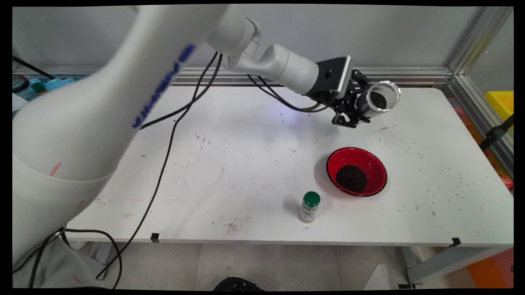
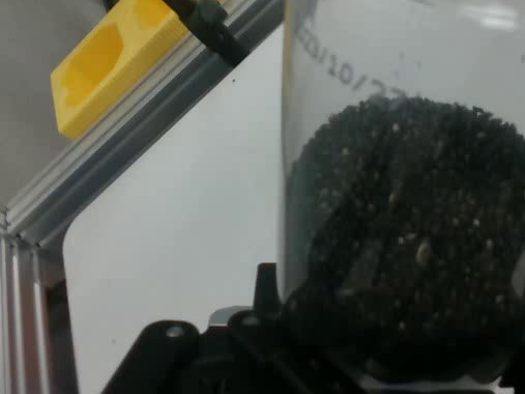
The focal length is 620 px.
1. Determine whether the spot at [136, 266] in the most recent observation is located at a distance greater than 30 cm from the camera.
yes
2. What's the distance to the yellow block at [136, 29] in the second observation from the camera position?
It's 66.7 cm away.
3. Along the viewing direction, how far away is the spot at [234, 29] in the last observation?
I'd estimate 62.0 cm.
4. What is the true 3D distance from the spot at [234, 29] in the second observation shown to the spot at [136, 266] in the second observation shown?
Around 26.2 cm, point to point.
